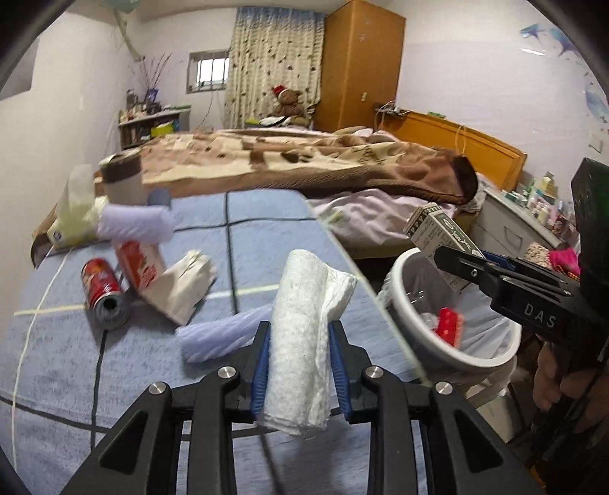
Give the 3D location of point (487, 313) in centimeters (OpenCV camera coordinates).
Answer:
(32.7, 8.1, 31.1)

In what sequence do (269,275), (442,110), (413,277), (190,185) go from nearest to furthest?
(269,275) → (413,277) → (190,185) → (442,110)

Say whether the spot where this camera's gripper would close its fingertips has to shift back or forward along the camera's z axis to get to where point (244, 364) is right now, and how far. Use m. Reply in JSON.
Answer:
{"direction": "back", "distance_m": 0.048}

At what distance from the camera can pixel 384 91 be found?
159.7 centimetres

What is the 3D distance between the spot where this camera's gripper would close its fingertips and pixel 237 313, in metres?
0.13

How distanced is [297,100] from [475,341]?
8.685ft

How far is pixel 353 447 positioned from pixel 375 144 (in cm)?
112.6

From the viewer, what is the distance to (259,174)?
0.67 metres

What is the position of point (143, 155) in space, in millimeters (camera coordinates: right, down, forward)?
(-797, -562, 875)

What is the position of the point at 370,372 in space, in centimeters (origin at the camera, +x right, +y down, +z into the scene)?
(2.4, 3.8, 7.5)

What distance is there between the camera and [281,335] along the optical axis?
10.2cm

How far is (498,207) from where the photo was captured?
646 mm

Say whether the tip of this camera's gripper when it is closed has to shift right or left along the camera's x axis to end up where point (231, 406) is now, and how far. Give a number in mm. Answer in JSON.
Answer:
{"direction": "left", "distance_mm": 23}

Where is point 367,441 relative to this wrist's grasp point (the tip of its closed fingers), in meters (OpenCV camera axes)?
(0.052, 0.105, 0.014)

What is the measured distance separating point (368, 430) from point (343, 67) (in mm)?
2306

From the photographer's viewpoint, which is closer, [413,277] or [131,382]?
[131,382]

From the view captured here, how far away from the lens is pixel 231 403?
6.6 cm

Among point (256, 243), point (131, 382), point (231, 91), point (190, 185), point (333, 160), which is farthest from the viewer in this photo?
point (231, 91)

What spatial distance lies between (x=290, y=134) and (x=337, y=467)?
1.62 m

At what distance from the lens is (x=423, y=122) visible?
4.353 ft

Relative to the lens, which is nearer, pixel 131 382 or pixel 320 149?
pixel 131 382

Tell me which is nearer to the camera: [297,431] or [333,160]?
[297,431]

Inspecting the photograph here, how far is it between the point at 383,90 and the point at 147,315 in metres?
2.35

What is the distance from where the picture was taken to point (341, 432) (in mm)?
151

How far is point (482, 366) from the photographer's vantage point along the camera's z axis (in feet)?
0.62

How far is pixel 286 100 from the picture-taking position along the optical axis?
6.731 feet

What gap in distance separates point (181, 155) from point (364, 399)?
111.8 centimetres
